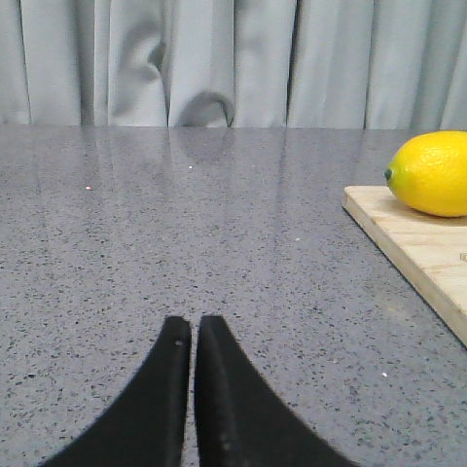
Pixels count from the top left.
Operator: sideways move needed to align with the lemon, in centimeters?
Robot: right by 18.2 centimetres
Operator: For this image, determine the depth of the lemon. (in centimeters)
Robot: ~34.0 centimetres
